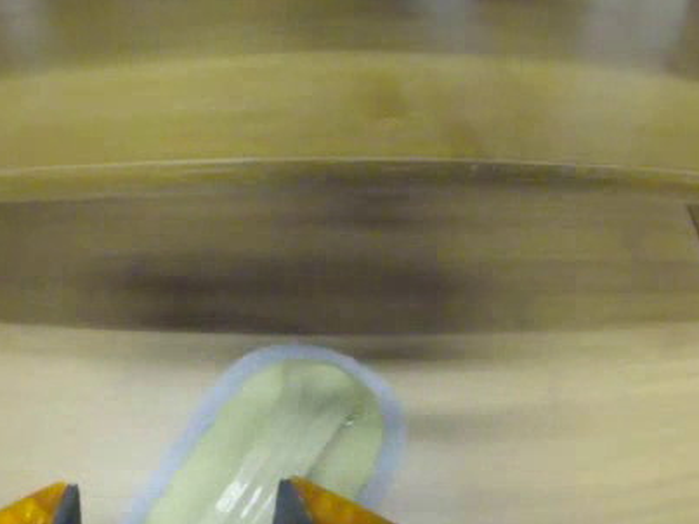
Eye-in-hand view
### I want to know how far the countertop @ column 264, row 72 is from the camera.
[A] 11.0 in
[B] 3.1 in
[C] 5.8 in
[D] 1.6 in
C

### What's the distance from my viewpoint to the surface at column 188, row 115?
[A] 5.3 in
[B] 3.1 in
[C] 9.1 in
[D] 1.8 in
A

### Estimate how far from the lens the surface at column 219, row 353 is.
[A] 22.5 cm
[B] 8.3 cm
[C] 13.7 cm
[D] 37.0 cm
A

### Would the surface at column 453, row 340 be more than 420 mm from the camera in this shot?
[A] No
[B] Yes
A

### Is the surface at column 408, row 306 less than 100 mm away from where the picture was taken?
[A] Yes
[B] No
B

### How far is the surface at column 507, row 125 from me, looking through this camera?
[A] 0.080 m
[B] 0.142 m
B

